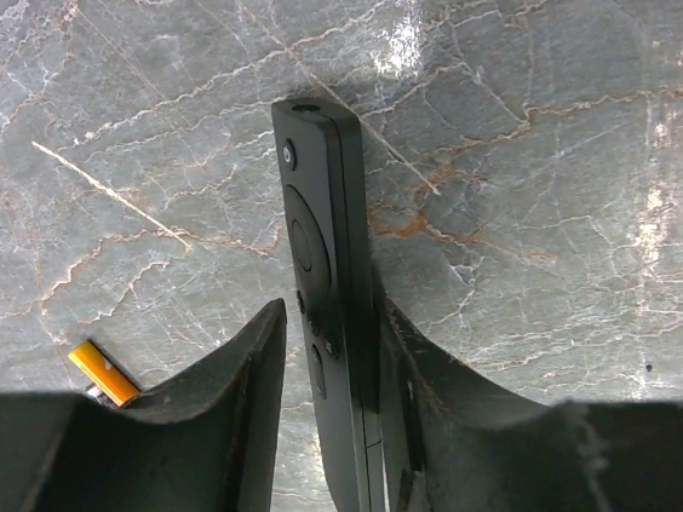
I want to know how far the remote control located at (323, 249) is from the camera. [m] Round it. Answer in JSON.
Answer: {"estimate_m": 0.12}
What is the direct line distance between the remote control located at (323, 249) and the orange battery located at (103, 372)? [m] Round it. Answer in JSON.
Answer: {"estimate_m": 0.15}
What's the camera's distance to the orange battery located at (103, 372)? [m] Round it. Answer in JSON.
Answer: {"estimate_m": 0.21}
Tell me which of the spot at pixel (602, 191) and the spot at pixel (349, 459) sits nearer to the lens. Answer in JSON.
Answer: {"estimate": "spot at pixel (602, 191)"}
